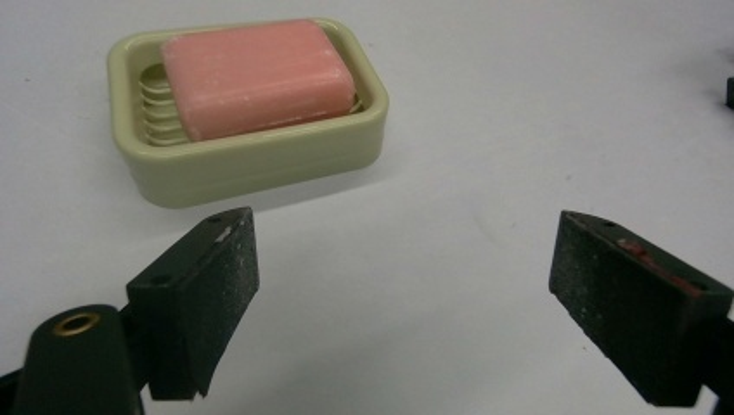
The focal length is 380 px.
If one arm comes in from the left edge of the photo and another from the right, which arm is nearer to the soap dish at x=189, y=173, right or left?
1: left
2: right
1
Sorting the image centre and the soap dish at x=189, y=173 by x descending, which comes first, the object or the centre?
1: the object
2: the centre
2
